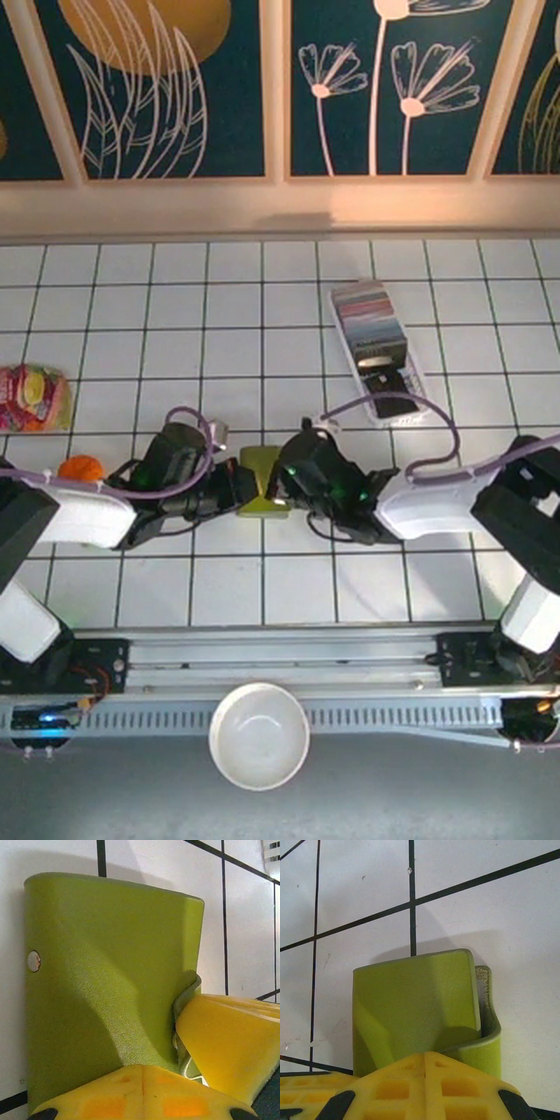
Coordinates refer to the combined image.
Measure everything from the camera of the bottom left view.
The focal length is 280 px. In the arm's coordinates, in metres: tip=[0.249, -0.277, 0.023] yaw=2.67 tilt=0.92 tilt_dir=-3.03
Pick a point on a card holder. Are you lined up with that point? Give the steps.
Card holder: at (101, 977)
Spot straight below the gripper: (104, 1067)
Offset right in the image: about -0.014 m
Offset up in the image: about 0.034 m
Image right, in the arm's axes = (cos(yaw), sin(yaw)) = (cos(2.67), sin(2.67)) = (-0.891, 0.454)
Image up, in the arm's axes = (-sin(yaw), cos(yaw)) = (-0.454, -0.891)
Move = offset right * image right + offset up * image up = -0.014 * (-0.891, 0.454) + 0.034 * (-0.454, -0.891) = (-0.003, -0.037) m
Target = tip + move = (0.249, -0.277) + (-0.003, -0.037) = (0.246, -0.314) m
Length of the move = sqrt((-0.003)^2 + (-0.037)^2) = 0.037 m
Lined up (within 0.02 m)? 0.037 >= 0.02, so no
